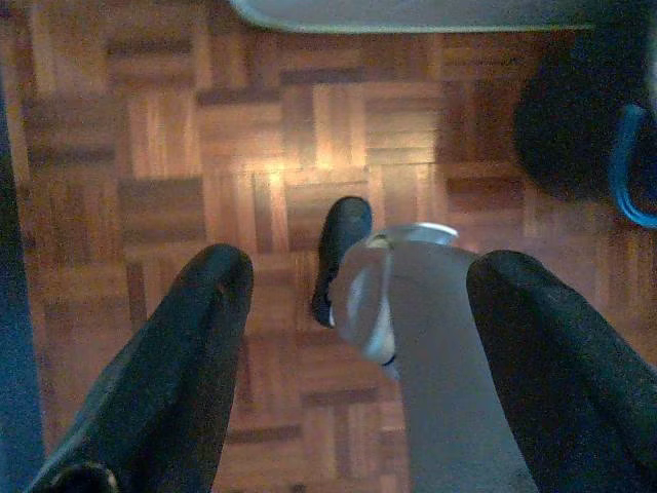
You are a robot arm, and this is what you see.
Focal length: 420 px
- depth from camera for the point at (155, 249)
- 61.2 cm
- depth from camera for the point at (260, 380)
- 64.2 cm
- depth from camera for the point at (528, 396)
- 7.6 cm
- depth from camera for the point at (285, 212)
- 62.1 cm
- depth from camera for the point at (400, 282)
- 23.0 cm
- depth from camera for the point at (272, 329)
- 63.6 cm
